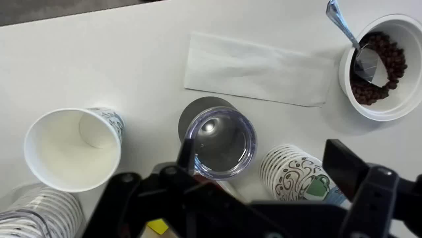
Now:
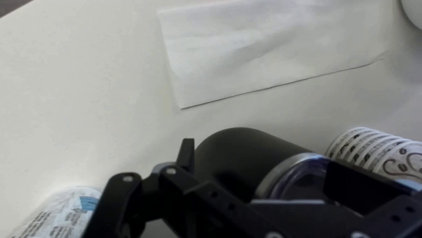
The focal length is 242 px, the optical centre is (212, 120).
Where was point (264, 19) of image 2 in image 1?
[249, 56]
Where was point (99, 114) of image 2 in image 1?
[139, 73]
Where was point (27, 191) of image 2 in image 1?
[84, 100]
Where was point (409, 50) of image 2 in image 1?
[339, 108]
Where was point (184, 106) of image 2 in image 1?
[186, 87]
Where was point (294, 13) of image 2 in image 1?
[268, 59]
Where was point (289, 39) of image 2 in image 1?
[261, 73]
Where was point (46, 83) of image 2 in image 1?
[119, 47]
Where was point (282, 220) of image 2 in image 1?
on the gripper
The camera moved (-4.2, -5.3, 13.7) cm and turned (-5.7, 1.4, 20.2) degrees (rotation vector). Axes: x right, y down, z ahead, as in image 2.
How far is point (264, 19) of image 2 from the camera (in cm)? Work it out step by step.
In image 1: (249, 56)
Lens distortion: small
Corrected for the turn = (249, 56) rotated by (5.7, -1.4, -20.2) degrees = (215, 22)
Parallax in x = 215 - 264 = -49 px
Pixels from centre = 215 - 212 = 3 px
Depth = (focal length * move right - pixels from centre * move ahead) / parallax = (242 * (-4.2) - 3 * 13.7) / (-49) = (-1016.4 - 41.1) / (-49) = -1057.5 / (-49) = 21.6 cm
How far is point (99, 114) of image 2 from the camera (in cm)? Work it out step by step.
In image 1: (139, 73)
Lens distortion: small
Corrected for the turn = (139, 73) rotated by (5.7, -1.4, -20.2) degrees = (115, 78)
Parallax in y = 78 - 114 = -36 px
Pixels from centre = 78 - 120 = -42 px
Depth = (focal length * move down - pixels from centre * move ahead) / parallax = (242 * (-5.3) - (-42) * 13.7) / (-36) = (-1282.6 - (-575.4)) / (-36) = -707.2 / (-36) = 19.6 cm
